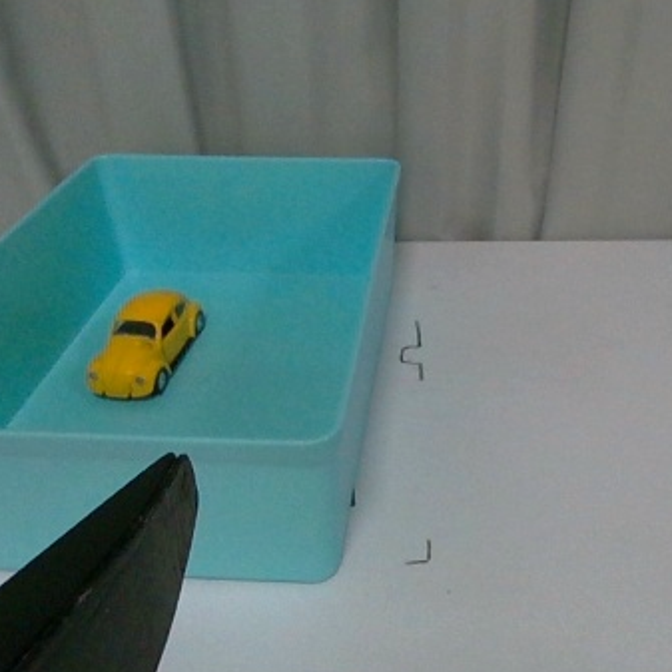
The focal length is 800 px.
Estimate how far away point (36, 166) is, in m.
0.593
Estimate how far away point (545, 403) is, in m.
0.522
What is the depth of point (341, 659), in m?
0.363
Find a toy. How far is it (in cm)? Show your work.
Pixel: (160, 322)
Endpoints: (112, 397), (178, 293)
Span in the image = √((178 - 112)² + (397 - 293)²) = 123 px
Actual span ≈ 8.1 cm
Depth = focal length · actual span / span in the image = 800 · 8.1 / 123 = 52.7 cm
